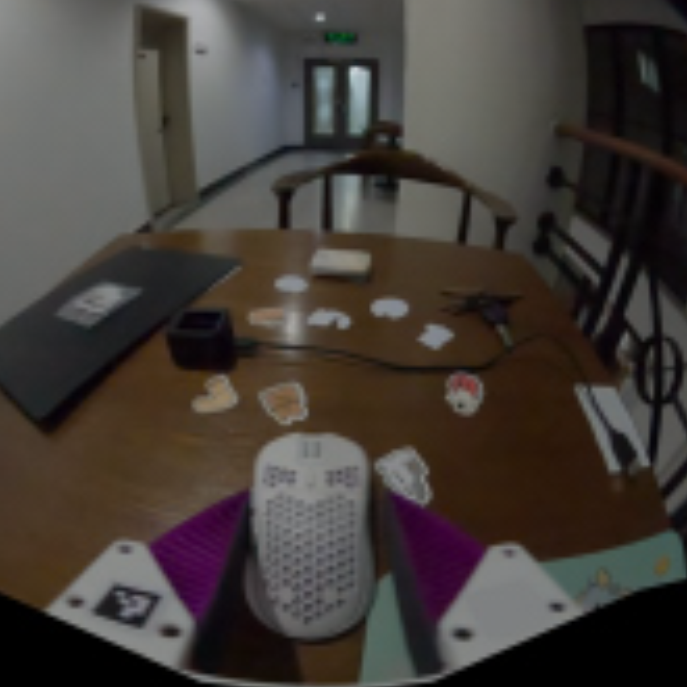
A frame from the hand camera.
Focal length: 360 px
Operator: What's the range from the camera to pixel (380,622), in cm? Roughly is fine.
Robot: 14 cm
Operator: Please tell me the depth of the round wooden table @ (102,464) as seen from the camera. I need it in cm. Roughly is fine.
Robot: 20 cm
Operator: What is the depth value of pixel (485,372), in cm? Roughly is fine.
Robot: 31 cm
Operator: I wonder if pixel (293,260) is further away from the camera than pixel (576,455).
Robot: yep
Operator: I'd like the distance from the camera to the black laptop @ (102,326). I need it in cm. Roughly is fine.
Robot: 32 cm
